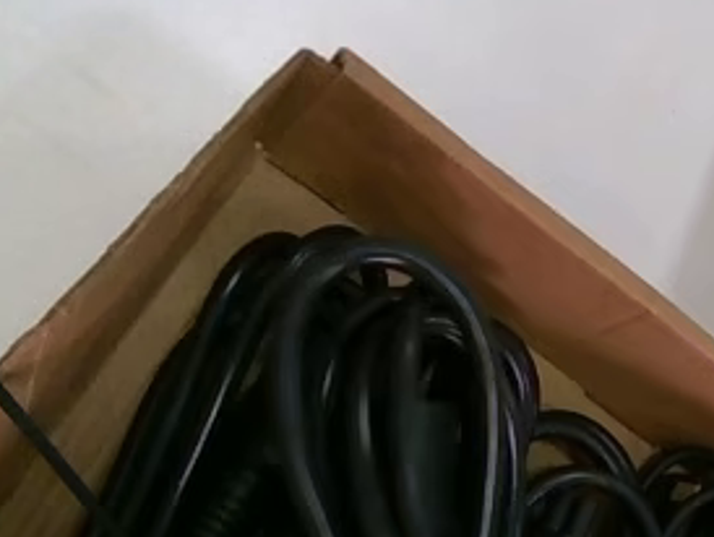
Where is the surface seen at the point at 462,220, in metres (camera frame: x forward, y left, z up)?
(0.259, -0.027, 0.012)

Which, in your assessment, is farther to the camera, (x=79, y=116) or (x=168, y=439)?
(x=79, y=116)

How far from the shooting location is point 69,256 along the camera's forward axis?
254mm

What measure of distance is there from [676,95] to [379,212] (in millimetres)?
144

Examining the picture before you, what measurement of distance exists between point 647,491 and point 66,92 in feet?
0.619

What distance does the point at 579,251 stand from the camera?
0.812 feet

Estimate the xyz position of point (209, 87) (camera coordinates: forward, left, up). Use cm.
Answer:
(28.2, 3.8, 4.8)

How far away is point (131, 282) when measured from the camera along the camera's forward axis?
0.748 feet

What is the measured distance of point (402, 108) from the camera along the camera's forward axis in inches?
9.39

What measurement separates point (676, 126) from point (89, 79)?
0.645 ft

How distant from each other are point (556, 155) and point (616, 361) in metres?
0.080

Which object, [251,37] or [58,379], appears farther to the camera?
[251,37]

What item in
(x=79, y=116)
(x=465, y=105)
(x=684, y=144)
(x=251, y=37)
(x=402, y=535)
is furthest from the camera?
(x=684, y=144)

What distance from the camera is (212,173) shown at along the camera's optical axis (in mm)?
234

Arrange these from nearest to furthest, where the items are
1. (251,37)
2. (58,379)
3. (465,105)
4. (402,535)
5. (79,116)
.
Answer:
1. (402,535)
2. (58,379)
3. (79,116)
4. (251,37)
5. (465,105)

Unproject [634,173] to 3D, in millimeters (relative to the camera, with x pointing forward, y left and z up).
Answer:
(338, -94, 32)

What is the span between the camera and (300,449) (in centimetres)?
18.5

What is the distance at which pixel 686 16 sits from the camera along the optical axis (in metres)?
0.371

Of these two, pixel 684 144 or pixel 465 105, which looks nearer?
pixel 465 105

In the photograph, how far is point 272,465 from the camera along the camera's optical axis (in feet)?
0.766

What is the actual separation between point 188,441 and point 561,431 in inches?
4.11

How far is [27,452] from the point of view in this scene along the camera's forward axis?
8.85 inches

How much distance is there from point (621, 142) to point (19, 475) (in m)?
0.213
